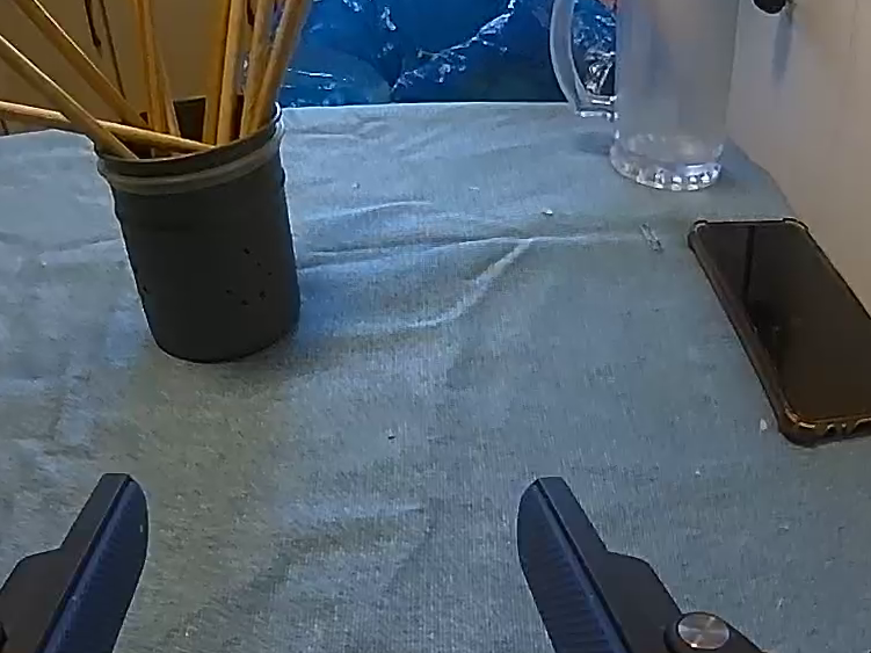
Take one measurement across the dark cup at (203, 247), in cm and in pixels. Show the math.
True size ≈ 7.1 cm
Edges: (131, 265), (289, 227)
Size in pixels = √((289 - 131)² + (265 - 227)²) = 163 px
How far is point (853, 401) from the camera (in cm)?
24.5
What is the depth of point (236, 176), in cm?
27.9
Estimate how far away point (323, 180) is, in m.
0.459
